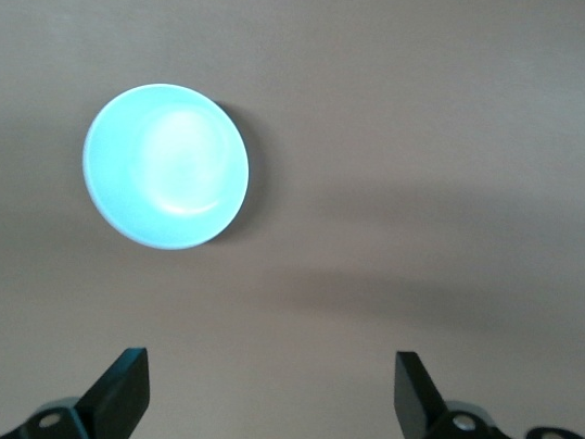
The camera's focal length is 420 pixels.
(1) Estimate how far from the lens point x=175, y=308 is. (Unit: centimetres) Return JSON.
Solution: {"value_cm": 38.2}
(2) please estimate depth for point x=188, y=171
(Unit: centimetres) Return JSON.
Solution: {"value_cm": 34.6}
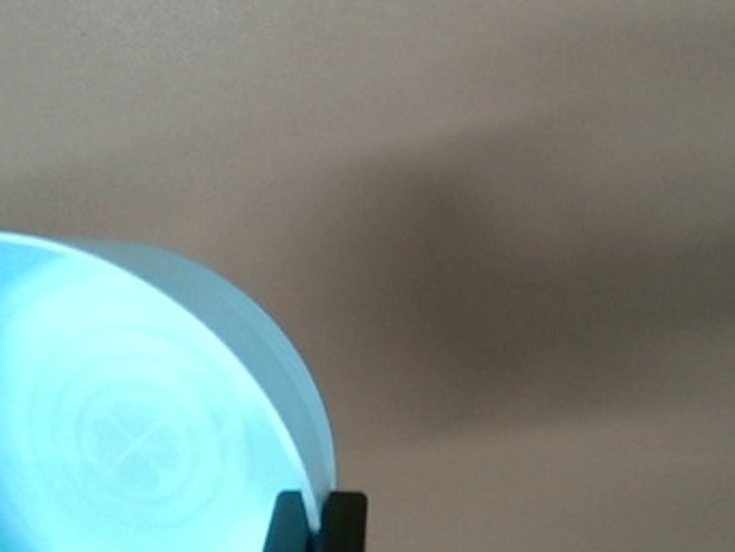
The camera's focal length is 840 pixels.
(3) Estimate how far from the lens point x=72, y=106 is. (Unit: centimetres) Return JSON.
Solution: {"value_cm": 33.5}
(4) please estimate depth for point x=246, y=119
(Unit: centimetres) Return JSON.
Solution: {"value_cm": 32.6}
